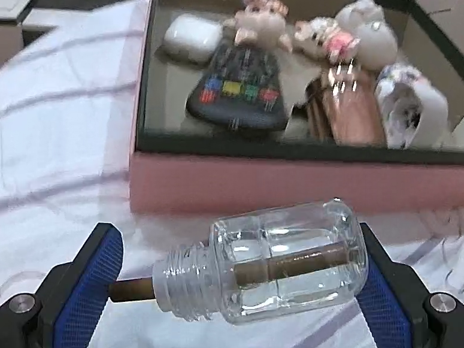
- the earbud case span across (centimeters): 4.0
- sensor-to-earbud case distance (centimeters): 26.8
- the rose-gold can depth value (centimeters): 20.5
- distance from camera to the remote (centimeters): 17.3
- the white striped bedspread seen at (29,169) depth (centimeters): 18.1
